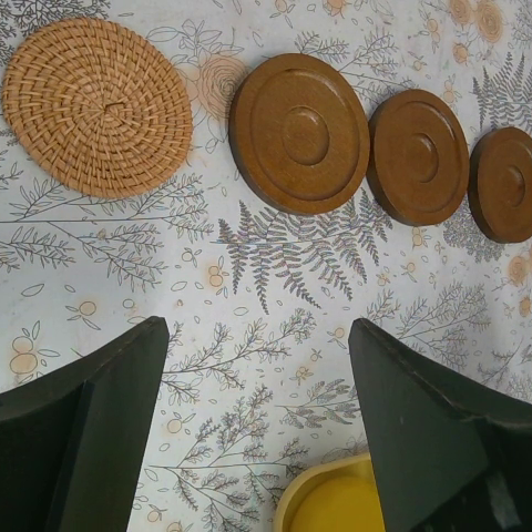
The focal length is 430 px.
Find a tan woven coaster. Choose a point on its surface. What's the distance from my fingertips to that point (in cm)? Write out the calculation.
Where the fingertips would meet: pixel (256, 326), depth ≈ 14.9 cm
Tan woven coaster: pixel (99, 108), depth ≈ 23.6 cm
Ahead = object depth - fingertip depth = 23.6 - 14.9 = 8.7 cm
Right of the fingertips ≈ -8.9 cm
Down from the fingertips ≈ -10.9 cm
Distance = √(ahead² + right² + down²) = √(8.7² + (-8.9)² + (-10.9)²) = 16.5 cm
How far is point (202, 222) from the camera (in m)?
0.271
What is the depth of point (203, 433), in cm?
27.3
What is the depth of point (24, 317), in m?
0.225
